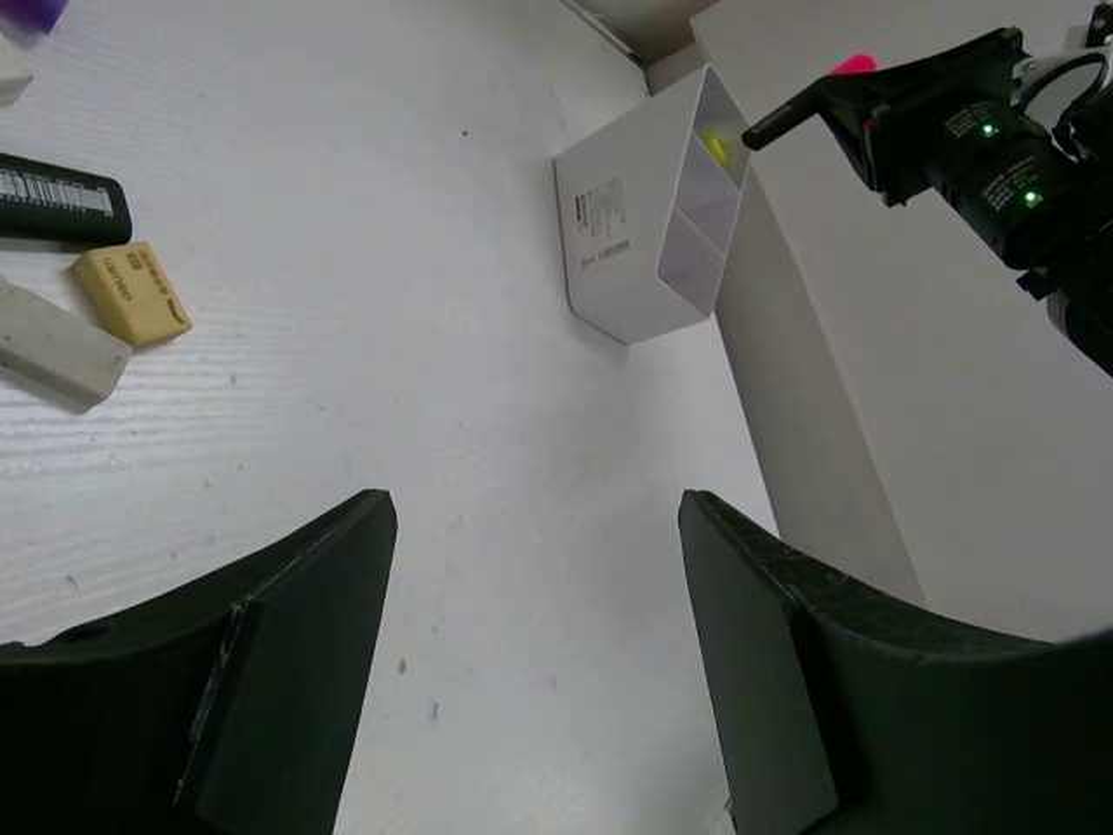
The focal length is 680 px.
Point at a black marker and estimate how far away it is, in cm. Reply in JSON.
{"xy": [61, 195], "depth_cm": 21.1}
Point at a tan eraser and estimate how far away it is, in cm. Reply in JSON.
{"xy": [133, 293], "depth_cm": 22.2}
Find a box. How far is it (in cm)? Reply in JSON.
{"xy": [635, 235], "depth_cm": 47.0}
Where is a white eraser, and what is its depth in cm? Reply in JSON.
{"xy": [56, 345], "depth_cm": 20.1}
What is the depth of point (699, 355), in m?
0.70
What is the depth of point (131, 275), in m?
0.22
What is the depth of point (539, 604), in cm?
37.8
